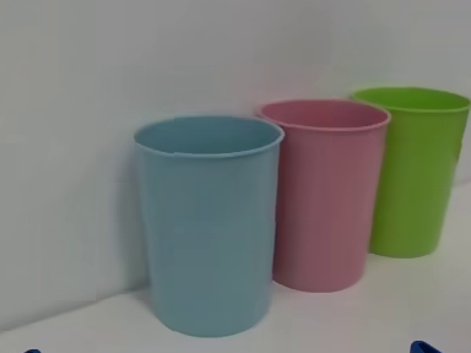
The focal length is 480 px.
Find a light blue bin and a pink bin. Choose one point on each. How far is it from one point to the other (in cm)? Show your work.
Light blue bin: pixel (209, 204), depth ≈ 48.4 cm
Pink bin: pixel (330, 166), depth ≈ 56.0 cm
Offset across the image ≈ 14.5 cm
Depth offset = 56.0 − 48.4 = 7.6 cm
Total distance = √(offset across the image² + depth offset²) = √(14.5² + 7.6²) = 16.4 cm
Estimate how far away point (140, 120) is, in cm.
57.5
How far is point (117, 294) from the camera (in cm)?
64.2
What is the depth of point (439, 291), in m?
0.64
